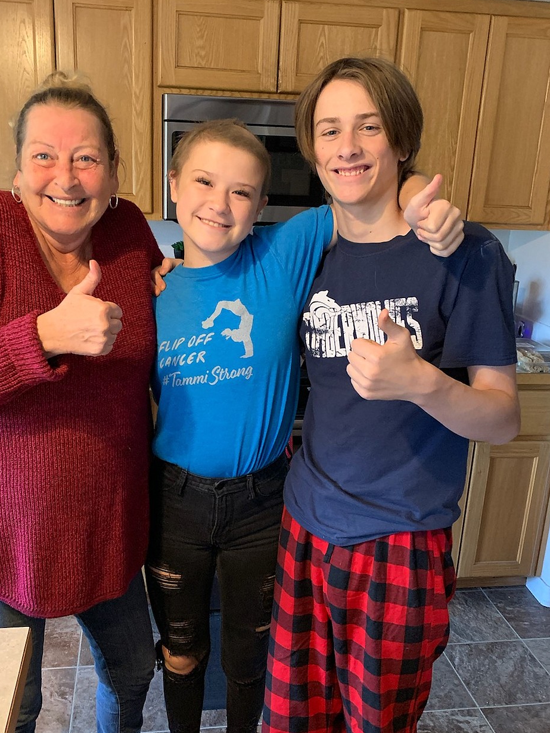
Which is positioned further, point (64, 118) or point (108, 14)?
point (108, 14)

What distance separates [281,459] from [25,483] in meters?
0.52

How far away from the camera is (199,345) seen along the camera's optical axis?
4.03 feet

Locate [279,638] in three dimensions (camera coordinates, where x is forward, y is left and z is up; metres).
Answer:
(1.30, -0.01, -0.52)

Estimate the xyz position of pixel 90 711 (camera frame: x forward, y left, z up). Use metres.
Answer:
(1.90, 0.52, -0.98)

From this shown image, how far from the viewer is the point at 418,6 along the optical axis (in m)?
2.44

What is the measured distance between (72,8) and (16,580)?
6.32 feet

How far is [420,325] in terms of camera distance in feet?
3.69

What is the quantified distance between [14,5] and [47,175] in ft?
4.98

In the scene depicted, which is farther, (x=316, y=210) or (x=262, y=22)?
(x=262, y=22)

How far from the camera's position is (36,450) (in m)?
1.09

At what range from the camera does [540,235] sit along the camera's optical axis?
2780 mm

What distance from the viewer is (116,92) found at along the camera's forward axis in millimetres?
2360

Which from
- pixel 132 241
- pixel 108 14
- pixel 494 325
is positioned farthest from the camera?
pixel 108 14

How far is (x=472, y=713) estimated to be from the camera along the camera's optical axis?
78.3 inches

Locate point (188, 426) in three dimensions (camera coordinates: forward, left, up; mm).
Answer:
(1271, 162, -112)

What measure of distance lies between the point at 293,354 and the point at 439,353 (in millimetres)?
278

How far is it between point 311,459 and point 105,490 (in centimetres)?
37

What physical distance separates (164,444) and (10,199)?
0.52 meters

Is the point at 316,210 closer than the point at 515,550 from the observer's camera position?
Yes

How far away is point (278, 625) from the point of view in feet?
4.27

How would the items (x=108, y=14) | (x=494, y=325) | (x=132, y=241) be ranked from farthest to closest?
(x=108, y=14) > (x=132, y=241) > (x=494, y=325)

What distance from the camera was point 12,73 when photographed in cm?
229
